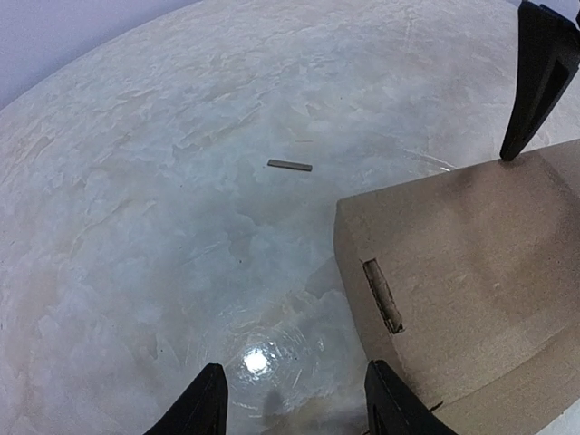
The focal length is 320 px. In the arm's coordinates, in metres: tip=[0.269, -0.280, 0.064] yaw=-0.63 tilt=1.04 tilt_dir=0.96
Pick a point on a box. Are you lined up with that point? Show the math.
Box: at (458, 262)
Where the gripper would land, going straight down: (300, 386)
Offset right in the image ≈ 0.073 m
Offset up in the image ≈ 0.043 m
Image right, in the arm's axes = (cos(yaw), sin(yaw)) = (cos(-0.63), sin(-0.63)) = (0.808, -0.589)
Image up, in the arm's axes = (-sin(yaw), cos(yaw)) = (0.589, 0.808)
Move = offset right · image right + offset up · image up = 0.073 · (0.808, -0.589) + 0.043 · (0.589, 0.808) = (0.084, -0.008) m
Target = tip + move = (0.269, -0.280) + (0.084, -0.008) = (0.353, -0.288) m
Distance to move = √(0.084² + (-0.008)²) = 0.084 m
Lined up (within 0.02 m)? 0.084 ≥ 0.02, so no
